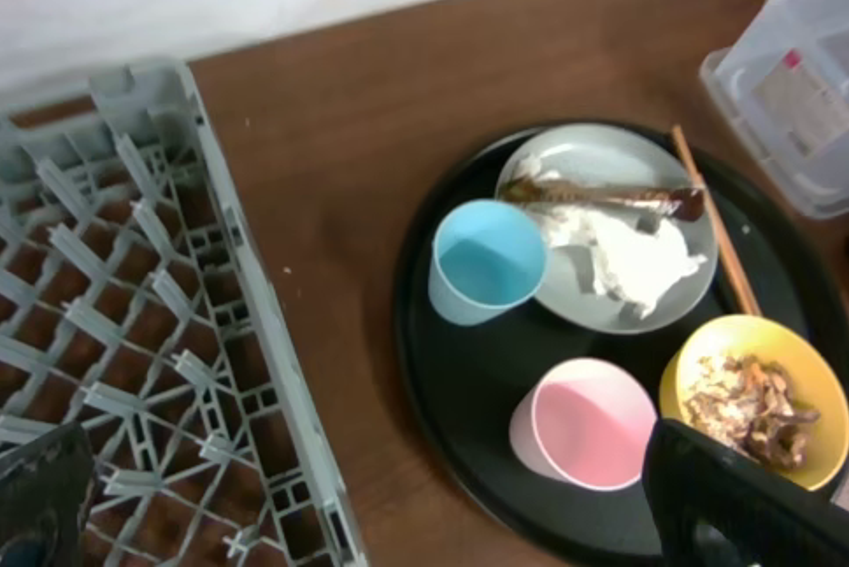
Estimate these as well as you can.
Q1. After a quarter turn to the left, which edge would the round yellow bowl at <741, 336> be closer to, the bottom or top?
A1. top

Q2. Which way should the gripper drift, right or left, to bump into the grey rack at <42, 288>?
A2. left

